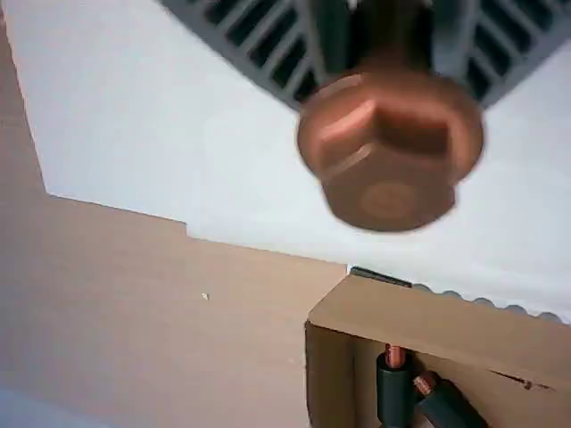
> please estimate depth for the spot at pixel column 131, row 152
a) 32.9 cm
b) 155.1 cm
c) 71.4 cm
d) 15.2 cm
a
